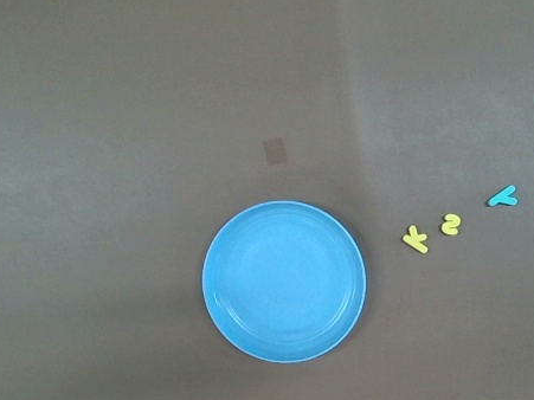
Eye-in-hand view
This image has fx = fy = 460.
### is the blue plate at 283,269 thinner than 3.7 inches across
Nope

